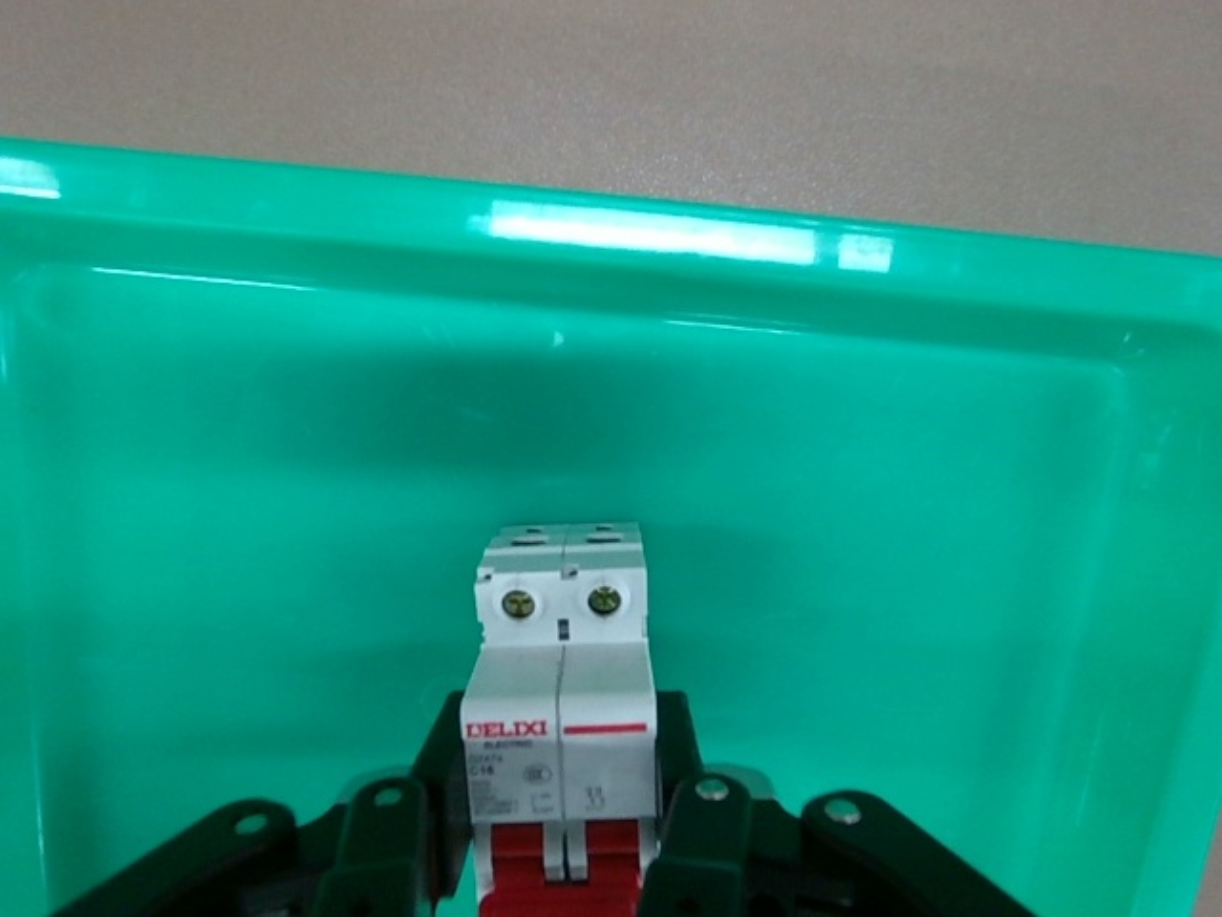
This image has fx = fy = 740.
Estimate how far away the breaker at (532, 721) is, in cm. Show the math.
True size ~ 3.6 cm
Edges: (463, 723), (655, 719)
Apparent size = sqrt((655 - 463)**2 + (723 - 719)**2) = 192 px
Depth = focal length * true size / apparent size = 740 * 3.6 / 192 = 13.9 cm
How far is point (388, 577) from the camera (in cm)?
19.6
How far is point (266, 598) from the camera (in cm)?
19.7
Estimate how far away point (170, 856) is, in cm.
10.1
